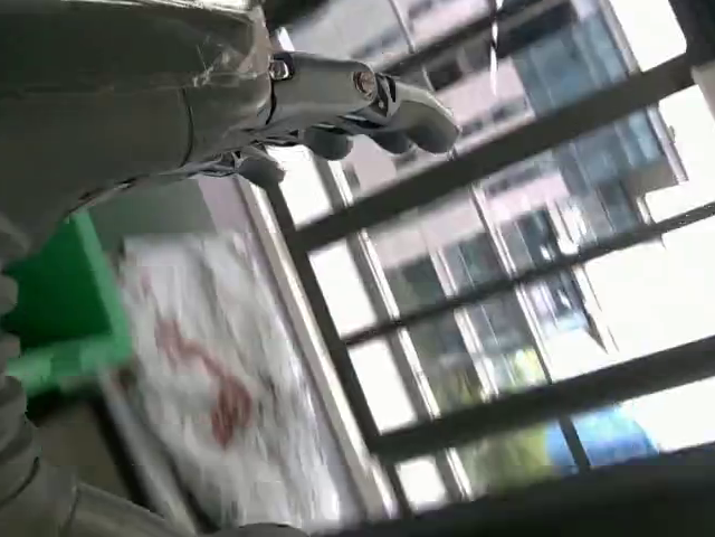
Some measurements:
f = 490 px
Guess how far the surface at (216,481) is from the lens. Use metres. 0.385 metres, roughly.
Could you check if the surface at (34,273) is closer to the camera than 0.2 metres? No
Compute the depth of the surface at (189,469) in camera coordinates. Use metres. About 0.373 metres from the camera.
